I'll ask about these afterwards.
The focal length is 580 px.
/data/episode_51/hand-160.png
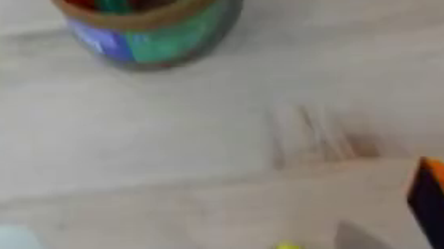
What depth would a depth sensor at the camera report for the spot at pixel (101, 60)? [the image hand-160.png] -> 445mm
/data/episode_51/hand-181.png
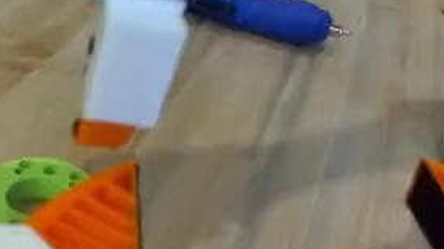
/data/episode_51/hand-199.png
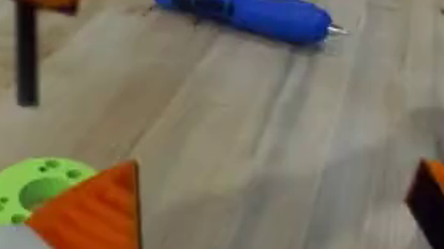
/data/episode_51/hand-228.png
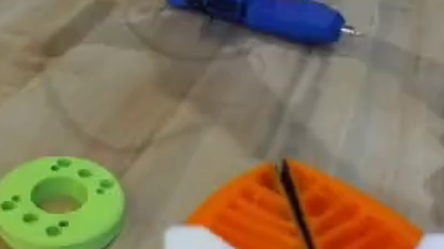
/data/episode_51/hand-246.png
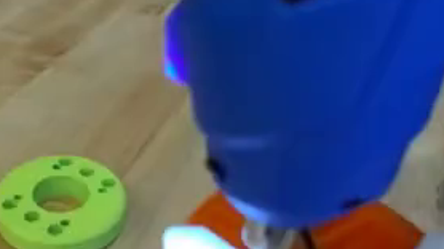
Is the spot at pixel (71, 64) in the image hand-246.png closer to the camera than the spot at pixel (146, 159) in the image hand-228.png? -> no
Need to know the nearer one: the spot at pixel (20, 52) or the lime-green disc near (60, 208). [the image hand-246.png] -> the lime-green disc near (60, 208)
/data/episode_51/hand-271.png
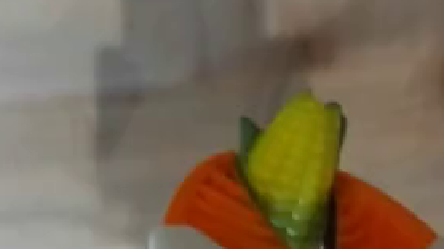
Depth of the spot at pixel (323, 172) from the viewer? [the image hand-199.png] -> 478mm
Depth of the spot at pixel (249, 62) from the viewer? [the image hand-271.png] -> 305mm
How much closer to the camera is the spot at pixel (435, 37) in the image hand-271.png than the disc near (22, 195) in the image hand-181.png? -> 65mm
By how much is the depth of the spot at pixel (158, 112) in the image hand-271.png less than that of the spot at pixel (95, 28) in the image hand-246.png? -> 327mm
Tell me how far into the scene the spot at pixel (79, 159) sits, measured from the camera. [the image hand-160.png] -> 418mm
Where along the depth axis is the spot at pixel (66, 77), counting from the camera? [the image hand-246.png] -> 538mm
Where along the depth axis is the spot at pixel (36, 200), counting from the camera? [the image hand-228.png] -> 383mm
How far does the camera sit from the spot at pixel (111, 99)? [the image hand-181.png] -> 258mm
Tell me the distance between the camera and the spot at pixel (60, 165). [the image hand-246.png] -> 402mm
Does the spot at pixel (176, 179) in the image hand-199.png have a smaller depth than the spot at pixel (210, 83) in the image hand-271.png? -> no
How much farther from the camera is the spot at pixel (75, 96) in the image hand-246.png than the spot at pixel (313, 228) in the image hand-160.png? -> 118mm
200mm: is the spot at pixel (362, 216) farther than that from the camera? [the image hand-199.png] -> yes
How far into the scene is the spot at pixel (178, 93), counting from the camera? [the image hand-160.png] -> 433mm
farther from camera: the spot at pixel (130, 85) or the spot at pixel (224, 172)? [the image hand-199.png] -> the spot at pixel (130, 85)
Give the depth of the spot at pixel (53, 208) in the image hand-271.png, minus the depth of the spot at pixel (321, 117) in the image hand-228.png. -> -235mm
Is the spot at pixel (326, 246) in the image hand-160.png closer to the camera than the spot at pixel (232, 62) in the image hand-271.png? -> no
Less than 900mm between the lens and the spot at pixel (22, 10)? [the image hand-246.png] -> yes
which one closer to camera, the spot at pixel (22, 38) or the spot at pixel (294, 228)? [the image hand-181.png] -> the spot at pixel (294, 228)
